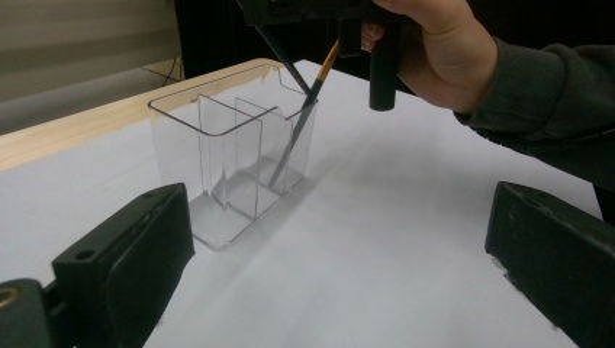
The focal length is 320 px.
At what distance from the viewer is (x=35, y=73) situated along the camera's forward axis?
3.655 feet

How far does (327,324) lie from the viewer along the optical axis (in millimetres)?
201

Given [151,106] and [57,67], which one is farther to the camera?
[57,67]

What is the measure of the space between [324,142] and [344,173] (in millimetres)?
63

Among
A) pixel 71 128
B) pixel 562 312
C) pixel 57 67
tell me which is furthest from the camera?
pixel 57 67

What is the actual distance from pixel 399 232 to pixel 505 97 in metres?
0.14

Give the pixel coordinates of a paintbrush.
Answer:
[295, 134]

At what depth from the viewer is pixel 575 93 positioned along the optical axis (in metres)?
0.23

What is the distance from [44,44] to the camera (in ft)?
3.58

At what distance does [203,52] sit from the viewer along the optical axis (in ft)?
4.24

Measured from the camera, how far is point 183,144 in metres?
0.19

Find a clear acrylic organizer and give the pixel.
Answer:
[225, 170]

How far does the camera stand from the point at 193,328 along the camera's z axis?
0.612 ft

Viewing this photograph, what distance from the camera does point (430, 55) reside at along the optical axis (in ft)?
0.77

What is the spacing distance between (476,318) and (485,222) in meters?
0.12

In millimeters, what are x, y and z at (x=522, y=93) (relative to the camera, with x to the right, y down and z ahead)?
(168, -62, 241)

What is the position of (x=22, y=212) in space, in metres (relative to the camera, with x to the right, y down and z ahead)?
(-0.217, 0.030, 0.238)

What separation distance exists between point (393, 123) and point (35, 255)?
1.363 feet
